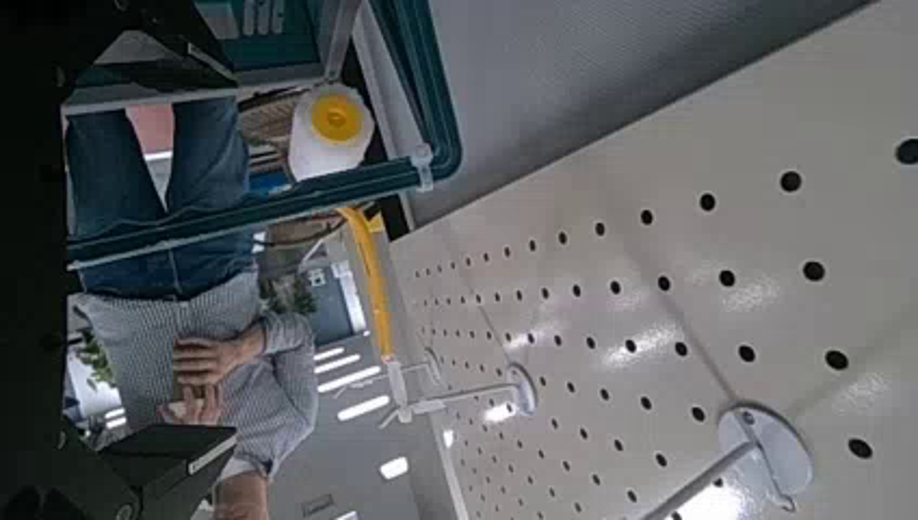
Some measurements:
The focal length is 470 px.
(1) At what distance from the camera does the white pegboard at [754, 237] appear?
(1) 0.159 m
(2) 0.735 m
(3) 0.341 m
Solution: (1) 0.159 m
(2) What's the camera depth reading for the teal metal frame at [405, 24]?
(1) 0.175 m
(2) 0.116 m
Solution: (1) 0.175 m
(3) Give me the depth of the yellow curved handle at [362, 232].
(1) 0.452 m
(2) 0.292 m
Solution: (2) 0.292 m
